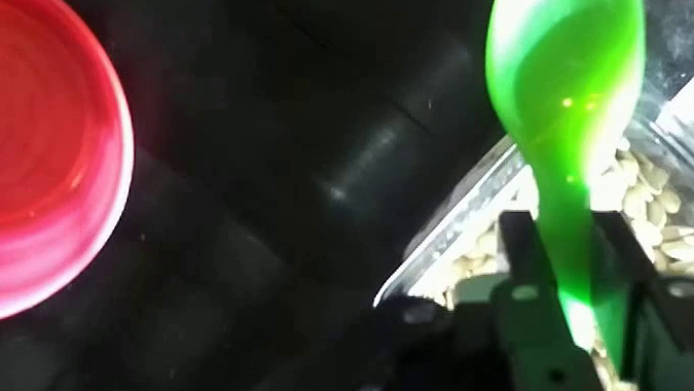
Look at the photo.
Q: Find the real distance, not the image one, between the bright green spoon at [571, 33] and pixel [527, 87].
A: ~0.6in
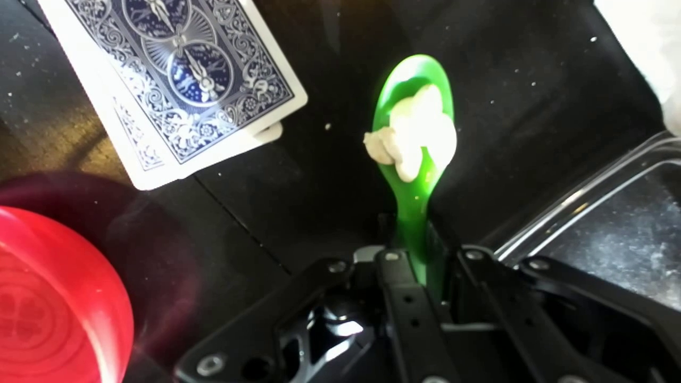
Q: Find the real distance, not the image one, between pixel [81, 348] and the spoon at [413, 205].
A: ~6.2in
